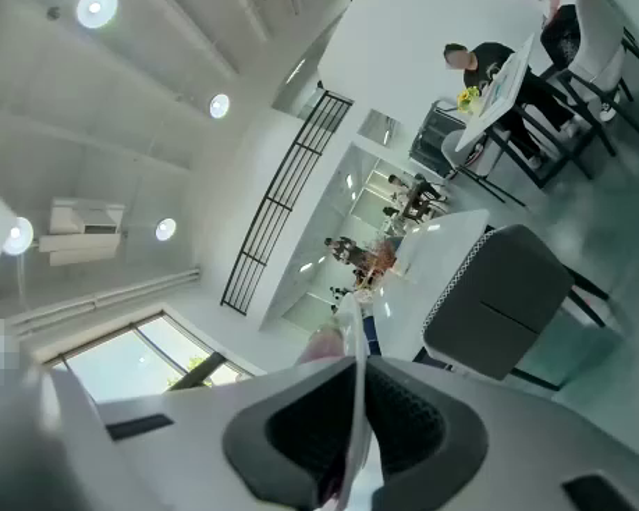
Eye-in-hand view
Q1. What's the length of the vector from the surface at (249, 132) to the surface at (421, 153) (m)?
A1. About 4.27 m.

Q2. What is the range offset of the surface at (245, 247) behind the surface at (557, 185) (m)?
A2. About 4.58 m.

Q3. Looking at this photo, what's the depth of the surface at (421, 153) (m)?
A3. About 3.52 m.

